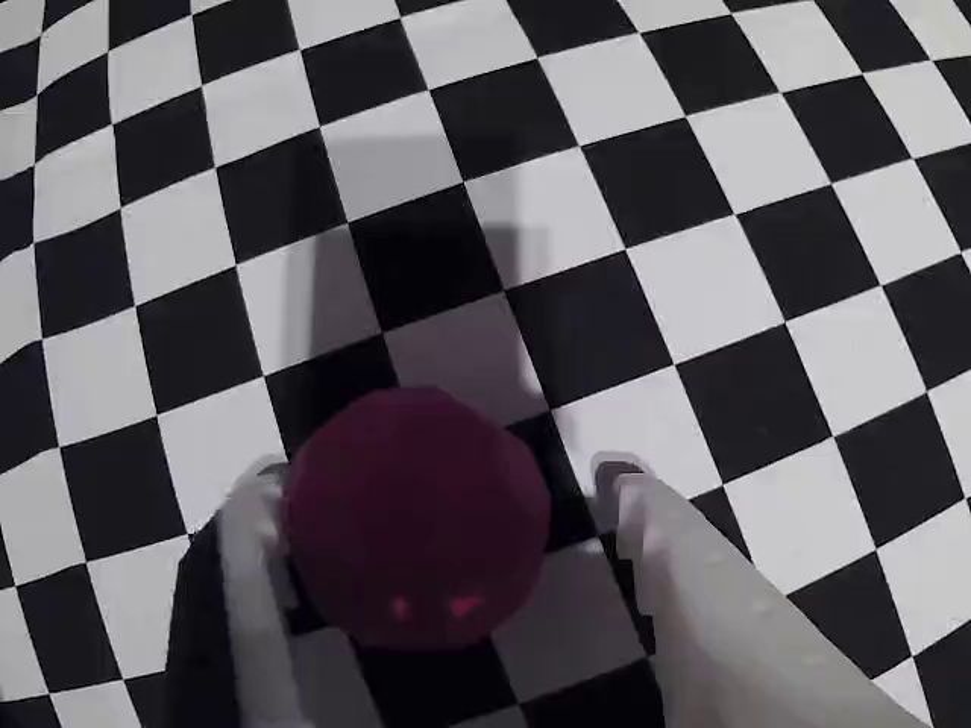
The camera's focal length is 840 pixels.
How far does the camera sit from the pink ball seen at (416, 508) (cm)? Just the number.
9.3

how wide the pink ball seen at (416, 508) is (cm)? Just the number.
3.3

